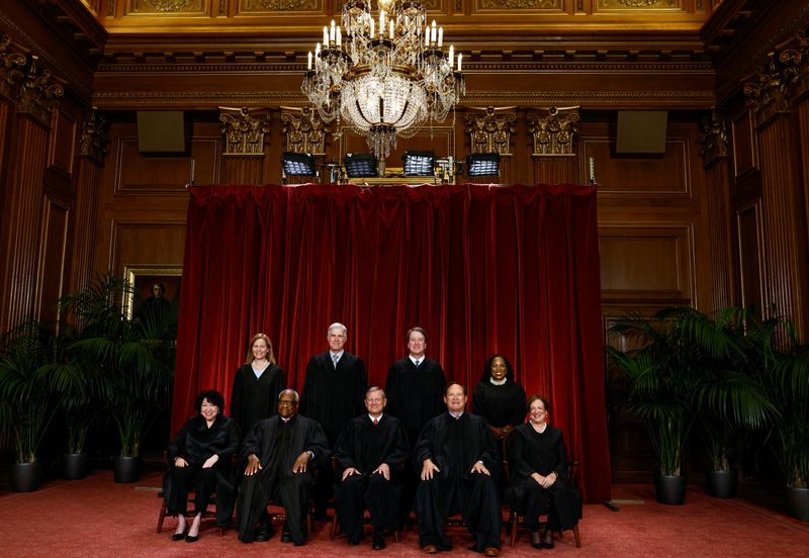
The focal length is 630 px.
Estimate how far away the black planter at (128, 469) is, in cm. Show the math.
Edge pixels: (127, 455), (127, 483)
Actual size ≈ 28.2 cm
Size in pixels = 483 − 455 = 28 px
Distance from the camera = focal length × actual size / size in pixels = 630 × 28.2 / 28 = 634.5 cm
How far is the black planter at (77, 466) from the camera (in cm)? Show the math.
Edge pixels: (75, 452), (75, 479)
Actual size ≈ 27.3 cm
Size in pixels = 479 − 452 = 27 px
Distance from the camera = focal length × actual size / size in pixels = 630 × 27.3 / 27 = 637.0 cm
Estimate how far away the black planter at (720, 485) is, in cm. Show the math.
Edge pixels: (707, 484), (736, 484)
Actual size ≈ 28.4 cm
Size in pixels = 736 − 707 = 29 px
Distance from the camera = focal length × actual size / size in pixels = 630 × 28.4 / 29 = 617.0 cm
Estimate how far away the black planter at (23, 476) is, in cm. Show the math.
Edge pixels: (25, 461), (25, 492)
Actual size ≈ 28.0 cm
Size in pixels = 492 − 461 = 31 px
Distance from the camera = focal length × actual size / size in pixels = 630 × 28.0 / 31 = 569.0 cm
